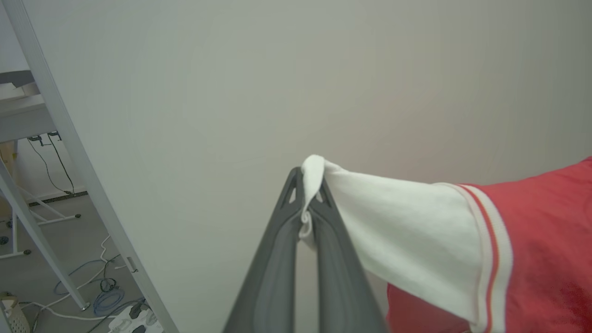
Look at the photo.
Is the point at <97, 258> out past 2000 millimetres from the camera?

no

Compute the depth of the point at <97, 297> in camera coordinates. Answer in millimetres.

829 millimetres

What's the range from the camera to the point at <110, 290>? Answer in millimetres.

849 millimetres

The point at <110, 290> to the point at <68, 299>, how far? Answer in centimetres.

17.7 centimetres

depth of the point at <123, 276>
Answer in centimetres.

92.3 centimetres

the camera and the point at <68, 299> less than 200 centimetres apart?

yes

